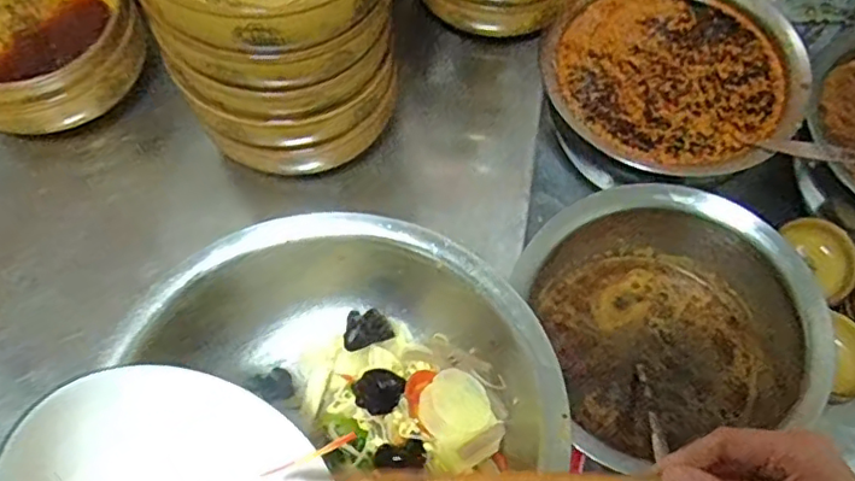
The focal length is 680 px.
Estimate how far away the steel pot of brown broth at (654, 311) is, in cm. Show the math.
Endpoints: (552, 349), (815, 278)
Actual span ≈ 27.3 cm
Span in pixels = √((815 - 552)² + (349 - 278)²) = 272 px
Distance from the camera = focal length · actual span / span in pixels = 680 · 27.3 / 272 = 68.2 cm
